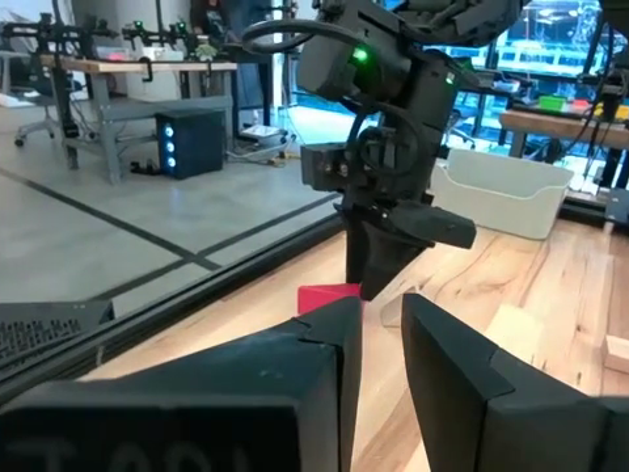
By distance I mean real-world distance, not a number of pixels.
<question>Let me check the distance from pixel (205, 109) to pixel (89, 293).</question>
<answer>1994 mm.</answer>
<question>How far is pixel (488, 411) located from pixel (315, 317)?</question>
<answer>42 mm.</answer>
<question>What distance separates pixel (372, 283) from pixel (602, 201)?</question>
<answer>555 mm.</answer>
<question>Pixel (488, 411) and pixel (315, 317): which one is nearer to the camera?</question>
<answer>Pixel (488, 411).</answer>
<question>Estimate the camera's range to pixel (205, 109).</question>
<answer>3455 mm.</answer>
<question>Compute the depth of pixel (602, 201) in camera coordinates.</question>
<answer>690 mm.</answer>
<question>Is the gap between the camera and pixel (89, 293) smaller than 1200 mm?</question>
<answer>No.</answer>
